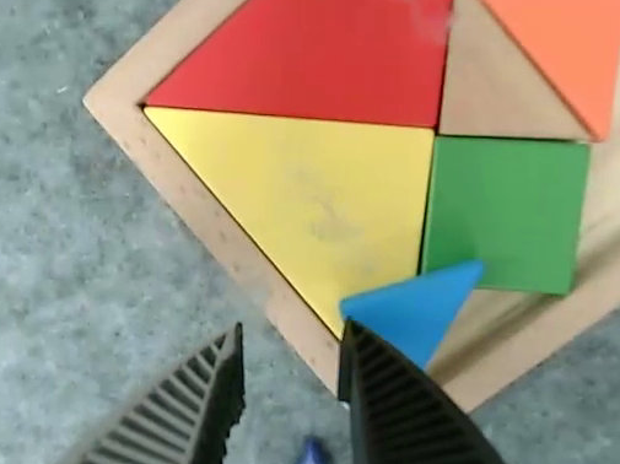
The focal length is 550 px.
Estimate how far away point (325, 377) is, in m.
0.144
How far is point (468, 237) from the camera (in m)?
0.133
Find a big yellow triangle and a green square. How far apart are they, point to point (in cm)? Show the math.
Big yellow triangle: at (306, 194), depth ≈ 13.3 cm
Green square: at (506, 212), depth ≈ 13.1 cm
Gap in the image plane ≈ 4.8 cm
Depth gap = 13.3 − 13.1 = 0.2 cm
Distance = √(gap in the image plane² + depth gap²) = √(4.8² + 0.2²) = 4.8 cm
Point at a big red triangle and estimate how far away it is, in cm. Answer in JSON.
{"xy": [318, 41], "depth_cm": 12.6}
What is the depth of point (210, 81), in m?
0.130
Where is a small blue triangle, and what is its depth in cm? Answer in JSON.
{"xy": [416, 311], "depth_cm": 13.2}
